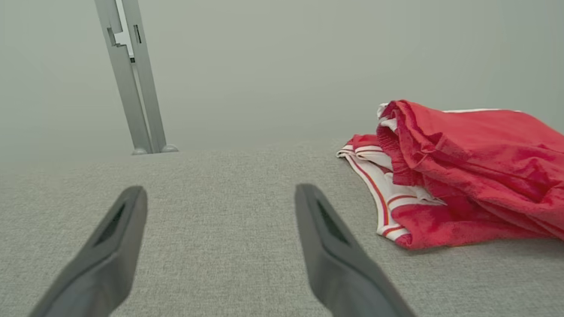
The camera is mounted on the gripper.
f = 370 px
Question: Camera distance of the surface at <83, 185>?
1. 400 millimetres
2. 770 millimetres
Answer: 1.

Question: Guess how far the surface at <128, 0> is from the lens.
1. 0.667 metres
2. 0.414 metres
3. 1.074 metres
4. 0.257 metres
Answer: 1.

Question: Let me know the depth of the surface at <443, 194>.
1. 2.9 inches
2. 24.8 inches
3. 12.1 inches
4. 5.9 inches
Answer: 3.

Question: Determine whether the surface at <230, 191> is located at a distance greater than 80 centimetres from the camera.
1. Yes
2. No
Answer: 2.

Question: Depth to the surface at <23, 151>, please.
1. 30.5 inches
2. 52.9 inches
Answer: 1.

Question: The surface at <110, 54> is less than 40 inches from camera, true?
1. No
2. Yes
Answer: 2.

